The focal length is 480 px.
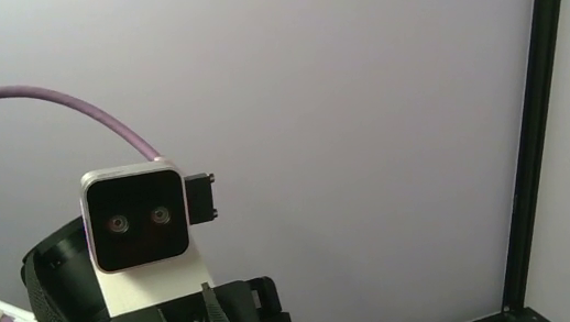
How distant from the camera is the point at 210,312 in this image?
0.611 ft

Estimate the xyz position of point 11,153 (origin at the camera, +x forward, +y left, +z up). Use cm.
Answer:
(59.1, 34.2, 0.9)

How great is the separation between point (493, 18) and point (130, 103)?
566 millimetres

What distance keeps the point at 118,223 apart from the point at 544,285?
0.879 m

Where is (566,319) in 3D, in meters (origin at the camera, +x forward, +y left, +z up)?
(0.823, -0.492, -0.277)

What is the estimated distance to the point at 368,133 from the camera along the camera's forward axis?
0.736 meters

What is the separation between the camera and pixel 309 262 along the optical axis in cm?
76.3

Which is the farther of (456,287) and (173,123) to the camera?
(456,287)

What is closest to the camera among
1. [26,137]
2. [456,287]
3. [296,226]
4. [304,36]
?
[26,137]

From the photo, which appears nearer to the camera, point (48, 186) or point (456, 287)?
point (48, 186)

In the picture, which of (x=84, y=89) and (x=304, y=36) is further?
(x=304, y=36)

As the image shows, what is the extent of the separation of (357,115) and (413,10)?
17.5cm

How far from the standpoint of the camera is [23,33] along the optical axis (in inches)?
21.97

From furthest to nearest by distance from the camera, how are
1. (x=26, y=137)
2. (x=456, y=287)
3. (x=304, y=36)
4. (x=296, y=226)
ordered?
(x=456, y=287), (x=296, y=226), (x=304, y=36), (x=26, y=137)

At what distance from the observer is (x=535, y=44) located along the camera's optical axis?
2.561 feet

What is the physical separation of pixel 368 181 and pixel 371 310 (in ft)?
0.785

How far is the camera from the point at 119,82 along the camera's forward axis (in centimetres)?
60.6

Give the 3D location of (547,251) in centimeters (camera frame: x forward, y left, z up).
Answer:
(84.4, -46.8, -16.1)

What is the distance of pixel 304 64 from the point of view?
0.675 meters

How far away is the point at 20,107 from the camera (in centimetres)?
58.2

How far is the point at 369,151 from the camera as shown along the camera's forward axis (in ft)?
2.440

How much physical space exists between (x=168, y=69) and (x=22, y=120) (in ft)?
0.623

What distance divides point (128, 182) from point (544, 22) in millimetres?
780
